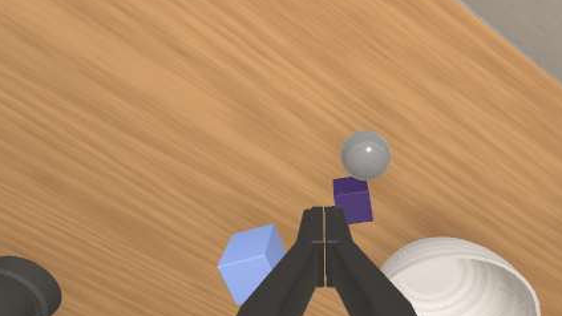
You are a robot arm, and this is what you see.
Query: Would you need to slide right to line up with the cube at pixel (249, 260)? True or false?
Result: false
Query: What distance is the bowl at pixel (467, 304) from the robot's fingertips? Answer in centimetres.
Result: 25.9 centimetres, roughly.
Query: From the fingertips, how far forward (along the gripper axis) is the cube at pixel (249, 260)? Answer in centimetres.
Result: I'd say 8.9 centimetres.
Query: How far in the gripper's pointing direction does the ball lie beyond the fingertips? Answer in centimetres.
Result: About 8.9 centimetres along the axis.
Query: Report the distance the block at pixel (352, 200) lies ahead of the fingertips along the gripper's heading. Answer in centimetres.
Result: Still 10.0 centimetres.
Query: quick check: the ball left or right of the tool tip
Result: Should be right.
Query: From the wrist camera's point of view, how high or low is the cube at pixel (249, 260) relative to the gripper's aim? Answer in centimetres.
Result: 9.9 centimetres down.
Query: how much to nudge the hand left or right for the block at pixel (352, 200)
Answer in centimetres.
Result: Something like 2.6 centimetres right.
